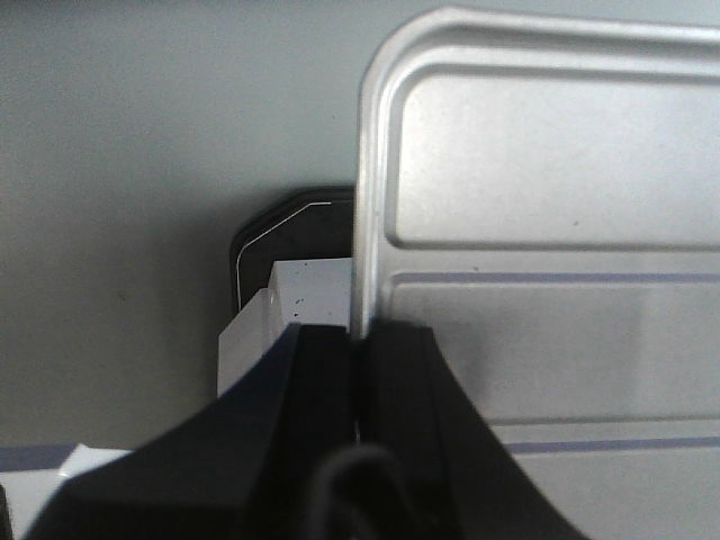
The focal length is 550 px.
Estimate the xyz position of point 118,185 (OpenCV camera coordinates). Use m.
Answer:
(-0.374, -0.097, 0.916)

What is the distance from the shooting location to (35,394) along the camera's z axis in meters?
1.246

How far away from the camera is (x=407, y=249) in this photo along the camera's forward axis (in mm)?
114

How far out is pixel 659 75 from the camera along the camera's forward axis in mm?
117

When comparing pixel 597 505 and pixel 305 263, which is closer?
pixel 597 505

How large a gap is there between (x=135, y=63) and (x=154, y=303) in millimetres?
440

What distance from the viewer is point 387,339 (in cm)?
11.0

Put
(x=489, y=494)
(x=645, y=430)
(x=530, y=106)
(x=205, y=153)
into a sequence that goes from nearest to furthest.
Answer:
(x=489, y=494)
(x=530, y=106)
(x=645, y=430)
(x=205, y=153)

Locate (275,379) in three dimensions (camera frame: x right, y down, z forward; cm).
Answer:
(-1.3, 2.4, 9.7)

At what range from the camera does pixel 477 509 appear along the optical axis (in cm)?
6.6

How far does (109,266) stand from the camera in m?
0.943

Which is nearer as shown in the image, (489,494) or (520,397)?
(489,494)

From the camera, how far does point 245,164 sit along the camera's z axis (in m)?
0.911

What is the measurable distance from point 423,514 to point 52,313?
42.36 inches

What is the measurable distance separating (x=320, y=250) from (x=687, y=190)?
0.852 meters

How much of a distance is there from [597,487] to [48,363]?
1211 mm

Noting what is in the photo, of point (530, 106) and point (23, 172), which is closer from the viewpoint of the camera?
point (530, 106)

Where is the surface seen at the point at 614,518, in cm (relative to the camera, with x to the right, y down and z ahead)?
(8.0, 8.2, 16.8)

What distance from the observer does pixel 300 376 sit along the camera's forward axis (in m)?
0.100

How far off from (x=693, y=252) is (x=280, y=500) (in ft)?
0.315

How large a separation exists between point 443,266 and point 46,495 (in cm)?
40.1

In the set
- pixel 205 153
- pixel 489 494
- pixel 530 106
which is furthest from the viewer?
pixel 205 153

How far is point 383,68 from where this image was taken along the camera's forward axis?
117 mm
